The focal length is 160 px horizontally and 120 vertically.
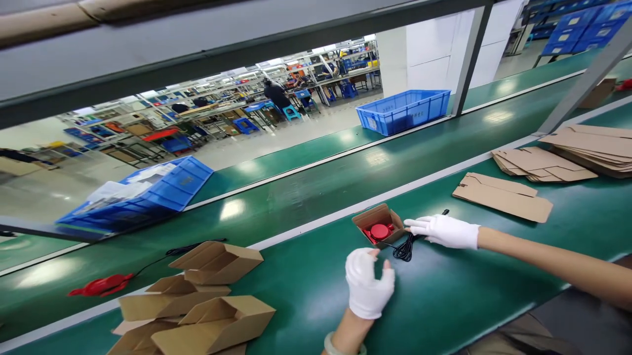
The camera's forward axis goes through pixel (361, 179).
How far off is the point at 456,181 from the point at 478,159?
182mm

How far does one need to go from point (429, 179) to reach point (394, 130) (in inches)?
19.47

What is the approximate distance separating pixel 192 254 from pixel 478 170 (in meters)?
0.880

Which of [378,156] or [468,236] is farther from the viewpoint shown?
[378,156]

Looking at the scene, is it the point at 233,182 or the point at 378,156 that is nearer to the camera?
the point at 378,156

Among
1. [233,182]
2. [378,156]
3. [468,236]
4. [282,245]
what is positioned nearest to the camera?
[468,236]

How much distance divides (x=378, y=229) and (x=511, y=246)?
253 mm

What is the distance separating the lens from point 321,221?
20.83 inches

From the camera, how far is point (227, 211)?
0.725m

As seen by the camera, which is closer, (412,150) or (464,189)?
(464,189)

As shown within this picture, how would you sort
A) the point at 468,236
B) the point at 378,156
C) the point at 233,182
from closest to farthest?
the point at 468,236
the point at 378,156
the point at 233,182

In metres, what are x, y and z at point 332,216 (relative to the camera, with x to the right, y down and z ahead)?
(-0.099, 0.169, 0.534)

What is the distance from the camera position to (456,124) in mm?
956

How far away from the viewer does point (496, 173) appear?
0.523m

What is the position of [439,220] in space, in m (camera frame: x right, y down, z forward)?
(0.179, 0.126, 0.358)

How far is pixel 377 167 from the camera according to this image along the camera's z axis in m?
0.724

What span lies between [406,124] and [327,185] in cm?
66.9

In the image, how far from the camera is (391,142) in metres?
0.894

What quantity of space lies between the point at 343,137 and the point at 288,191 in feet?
2.381

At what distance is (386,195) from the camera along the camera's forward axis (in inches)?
21.77

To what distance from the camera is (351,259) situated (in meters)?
0.299

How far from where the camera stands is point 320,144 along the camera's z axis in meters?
1.230

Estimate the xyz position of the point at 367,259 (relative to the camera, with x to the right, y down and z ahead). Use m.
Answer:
(0.011, 0.193, 0.285)
